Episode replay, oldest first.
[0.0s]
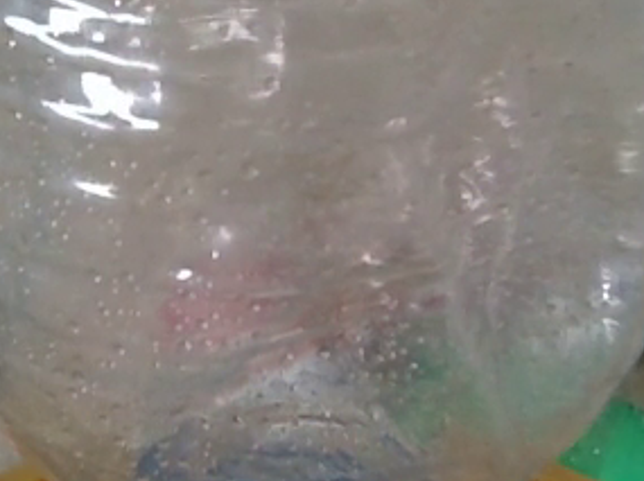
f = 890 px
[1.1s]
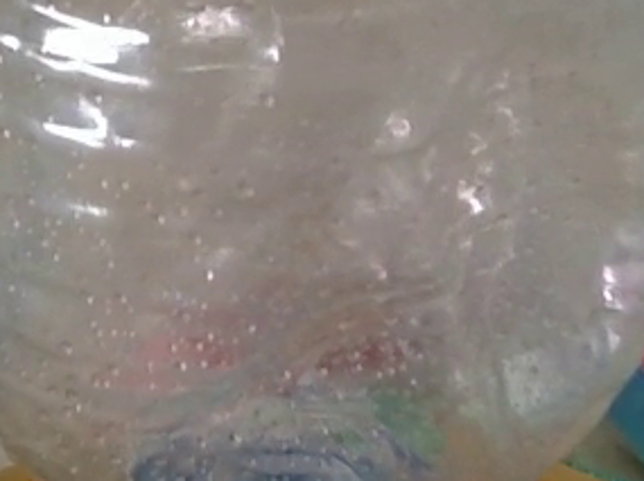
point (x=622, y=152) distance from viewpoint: 3 inches
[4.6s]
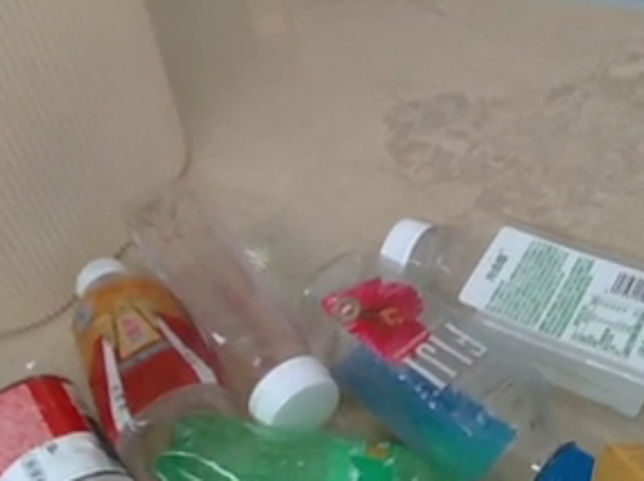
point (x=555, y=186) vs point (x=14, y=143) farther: point (x=555, y=186)
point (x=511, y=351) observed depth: 16 inches
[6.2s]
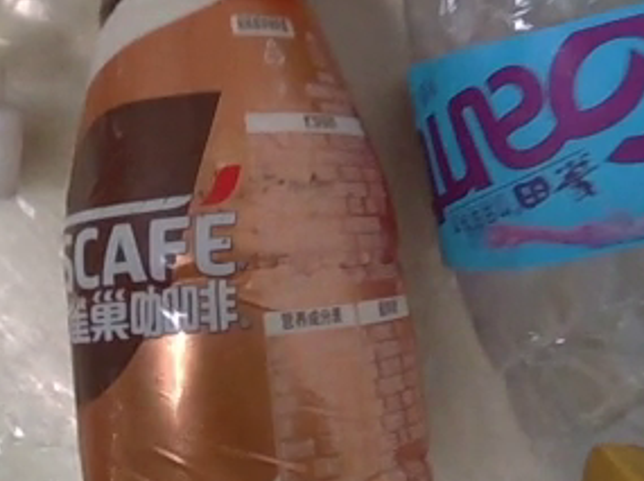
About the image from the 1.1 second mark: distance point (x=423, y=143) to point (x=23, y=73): 1 inch
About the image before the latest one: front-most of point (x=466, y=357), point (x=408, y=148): point (x=466, y=357)
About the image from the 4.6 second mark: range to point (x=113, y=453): 16 inches
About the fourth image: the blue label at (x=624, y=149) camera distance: 5 inches
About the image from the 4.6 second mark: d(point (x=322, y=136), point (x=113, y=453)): 10 inches
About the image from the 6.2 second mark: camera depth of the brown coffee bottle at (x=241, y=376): 5 inches
